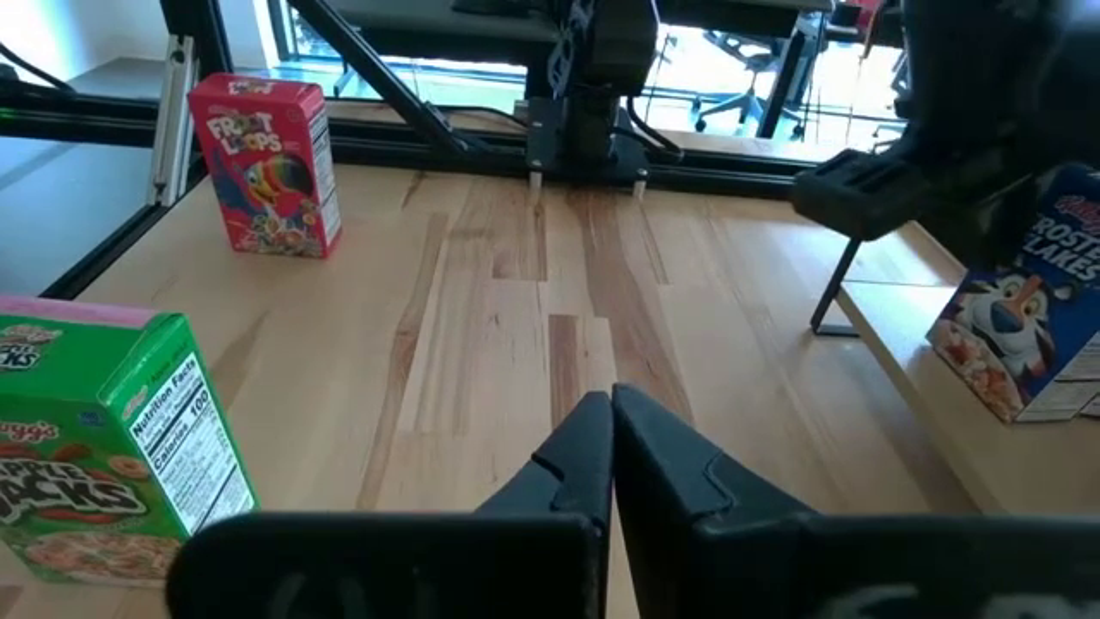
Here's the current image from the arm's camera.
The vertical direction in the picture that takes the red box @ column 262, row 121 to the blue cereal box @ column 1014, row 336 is down.
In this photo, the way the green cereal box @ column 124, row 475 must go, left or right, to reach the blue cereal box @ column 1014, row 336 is right.
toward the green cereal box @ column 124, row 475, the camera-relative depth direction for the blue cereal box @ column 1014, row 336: closer
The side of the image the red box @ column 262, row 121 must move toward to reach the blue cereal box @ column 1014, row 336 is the right.
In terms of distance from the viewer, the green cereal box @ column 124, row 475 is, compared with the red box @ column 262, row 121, closer.
